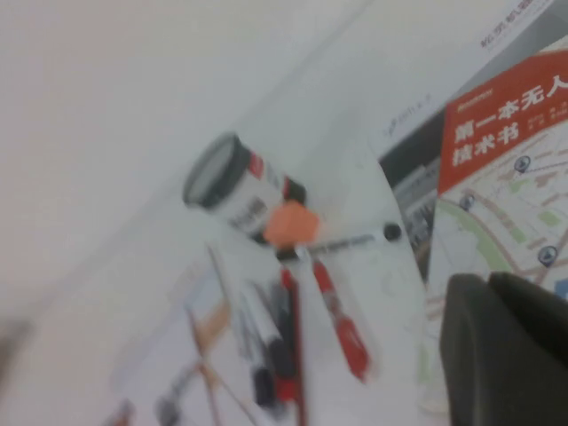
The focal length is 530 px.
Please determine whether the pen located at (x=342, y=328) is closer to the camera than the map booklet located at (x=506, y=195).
No.
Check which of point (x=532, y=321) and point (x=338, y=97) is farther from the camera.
It would be point (x=338, y=97).
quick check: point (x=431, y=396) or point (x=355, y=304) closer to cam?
Point (x=431, y=396) sits closer.
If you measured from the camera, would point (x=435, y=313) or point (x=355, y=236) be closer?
Point (x=435, y=313) is closer to the camera.
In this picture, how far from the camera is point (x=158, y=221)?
36in.
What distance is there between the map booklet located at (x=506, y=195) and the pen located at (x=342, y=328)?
Around 6in, point to point.
